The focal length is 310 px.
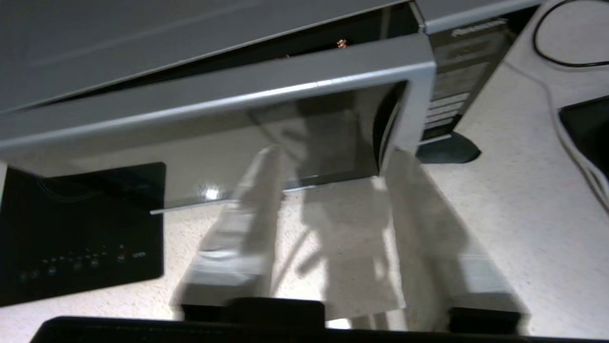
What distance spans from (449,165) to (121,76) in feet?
1.445

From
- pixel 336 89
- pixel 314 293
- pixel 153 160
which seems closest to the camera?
pixel 336 89

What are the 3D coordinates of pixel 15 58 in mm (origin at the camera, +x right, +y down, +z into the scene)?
(-268, -105, 282)

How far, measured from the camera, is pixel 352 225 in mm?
467

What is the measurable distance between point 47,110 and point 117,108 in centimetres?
6.6

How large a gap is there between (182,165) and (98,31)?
5.62 inches

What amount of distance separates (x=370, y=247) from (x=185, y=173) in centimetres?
27.9

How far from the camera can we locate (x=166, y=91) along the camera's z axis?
0.788ft

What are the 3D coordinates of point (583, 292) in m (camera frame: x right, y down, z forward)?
(0.368, 0.160, 0.402)

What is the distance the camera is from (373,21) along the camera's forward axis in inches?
9.14

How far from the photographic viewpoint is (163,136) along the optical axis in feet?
0.877

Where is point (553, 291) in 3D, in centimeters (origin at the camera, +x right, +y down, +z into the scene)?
(33.3, 16.1, 40.7)

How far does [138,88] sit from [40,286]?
19.52 inches

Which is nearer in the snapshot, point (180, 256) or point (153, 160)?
point (153, 160)

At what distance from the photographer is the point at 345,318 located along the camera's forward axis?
1.410ft

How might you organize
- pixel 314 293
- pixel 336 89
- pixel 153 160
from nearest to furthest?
pixel 336 89 → pixel 153 160 → pixel 314 293

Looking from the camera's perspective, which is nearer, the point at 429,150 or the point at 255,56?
the point at 255,56

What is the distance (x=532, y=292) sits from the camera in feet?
1.345

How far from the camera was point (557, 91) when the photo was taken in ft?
1.567

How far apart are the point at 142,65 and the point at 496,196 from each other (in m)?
0.476

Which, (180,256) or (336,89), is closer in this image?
(336,89)

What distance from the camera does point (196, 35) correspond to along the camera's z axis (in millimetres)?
248

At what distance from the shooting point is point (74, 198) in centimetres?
55.8
